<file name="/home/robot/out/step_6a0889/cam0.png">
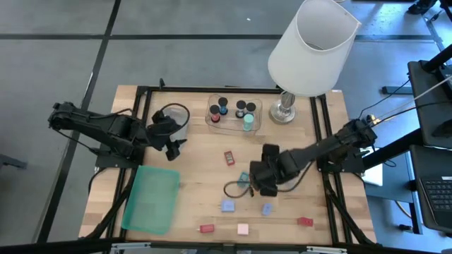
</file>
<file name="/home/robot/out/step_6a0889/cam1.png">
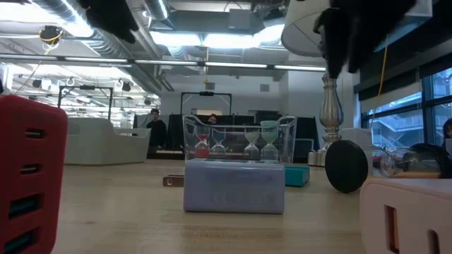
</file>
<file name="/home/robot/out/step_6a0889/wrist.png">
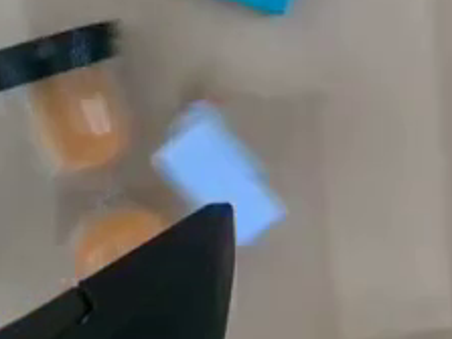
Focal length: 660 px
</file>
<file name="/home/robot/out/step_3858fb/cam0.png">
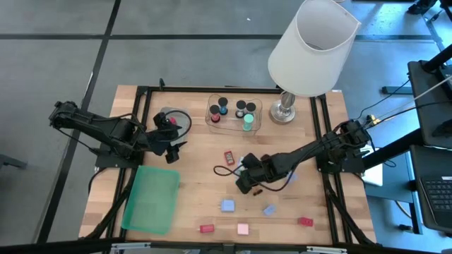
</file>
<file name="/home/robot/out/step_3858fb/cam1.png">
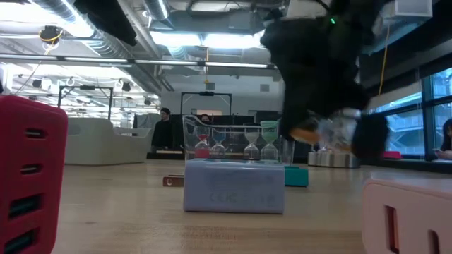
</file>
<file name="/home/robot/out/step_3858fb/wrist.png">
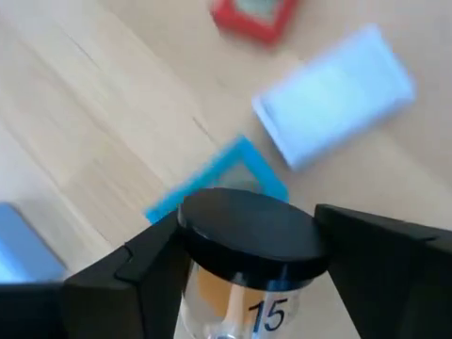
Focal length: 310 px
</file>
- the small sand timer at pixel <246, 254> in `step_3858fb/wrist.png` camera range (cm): 7.4
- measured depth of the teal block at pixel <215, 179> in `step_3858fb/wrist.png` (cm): 14.7
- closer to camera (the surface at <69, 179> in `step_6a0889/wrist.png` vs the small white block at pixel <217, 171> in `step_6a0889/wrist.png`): small white block at pixel <217, 171> in `step_6a0889/wrist.png`
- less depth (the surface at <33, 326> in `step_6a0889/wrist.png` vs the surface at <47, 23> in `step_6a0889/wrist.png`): surface at <33, 326> in `step_6a0889/wrist.png`
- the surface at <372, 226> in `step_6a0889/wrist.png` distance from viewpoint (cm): 24.9
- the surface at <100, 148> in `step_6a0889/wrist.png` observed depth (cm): 21.9
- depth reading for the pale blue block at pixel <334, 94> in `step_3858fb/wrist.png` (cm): 13.3
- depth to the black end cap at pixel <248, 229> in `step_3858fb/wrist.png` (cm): 8.7
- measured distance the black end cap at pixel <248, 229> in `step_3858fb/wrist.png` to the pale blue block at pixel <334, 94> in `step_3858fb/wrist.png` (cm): 8.0
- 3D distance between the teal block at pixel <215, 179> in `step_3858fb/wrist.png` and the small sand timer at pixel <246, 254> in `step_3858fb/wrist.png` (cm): 7.5
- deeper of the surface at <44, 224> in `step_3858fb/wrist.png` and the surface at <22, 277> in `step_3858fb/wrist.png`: surface at <44, 224> in `step_3858fb/wrist.png`
